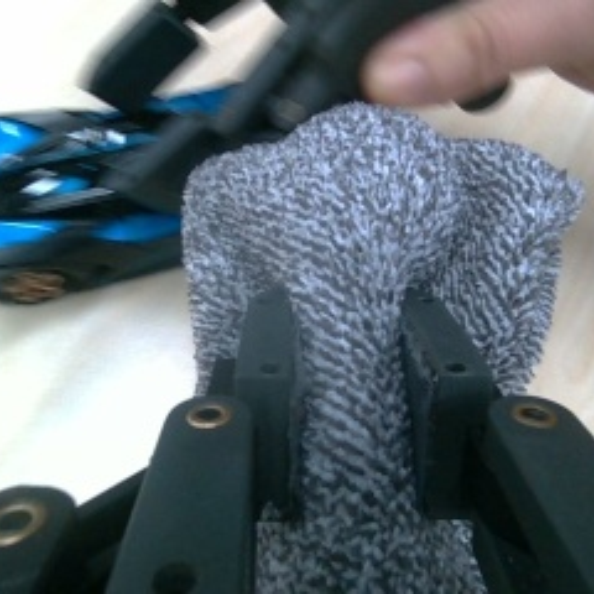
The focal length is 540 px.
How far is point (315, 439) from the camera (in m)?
0.073
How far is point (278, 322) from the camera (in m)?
0.077
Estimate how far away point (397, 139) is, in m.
0.095
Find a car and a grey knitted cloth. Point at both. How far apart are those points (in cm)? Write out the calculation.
Car: at (11, 211), depth: about 17.4 cm
Grey knitted cloth: at (357, 211), depth: about 8.7 cm
Gap across the image: about 10.2 cm
Depth gap = 17.4 - 8.7 = 8.7 cm
Total distance = sqrt(gap across the image^2 + depth gap^2) = sqrt(10.2^2 + 8.7^2) = 13.4 cm
